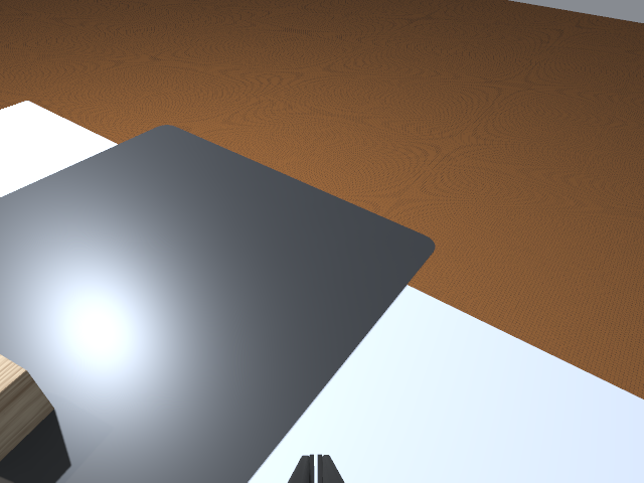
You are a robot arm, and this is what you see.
estimated depth of point (x=179, y=123):
2037 millimetres.
point (x=553, y=262) depth:
1403 millimetres.
point (x=376, y=410) depth (from camera):
218 millimetres.
camera range to point (x=331, y=438):
207 millimetres.
point (x=357, y=376)/point (x=314, y=248) farther from lens:
Point (x=314, y=248).
point (x=604, y=135) observed depth:
2046 millimetres.
